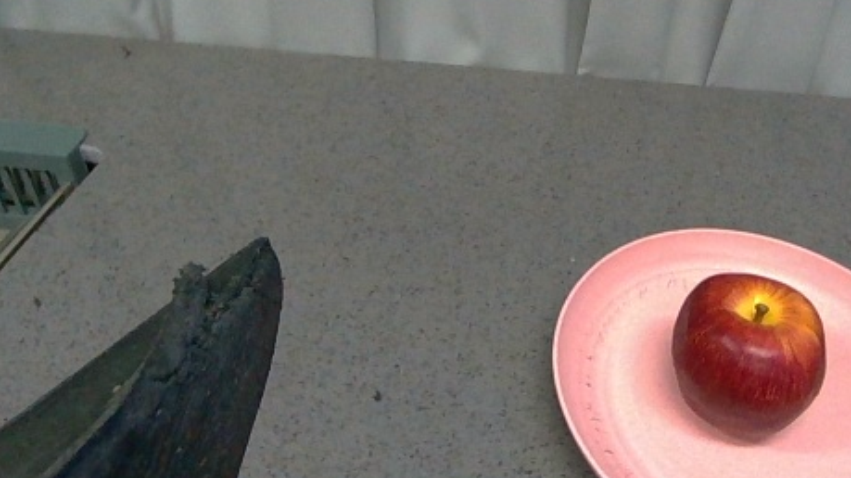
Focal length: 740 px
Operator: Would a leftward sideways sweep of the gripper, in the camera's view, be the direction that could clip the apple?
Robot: no
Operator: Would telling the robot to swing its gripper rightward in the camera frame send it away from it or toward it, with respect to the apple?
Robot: toward it
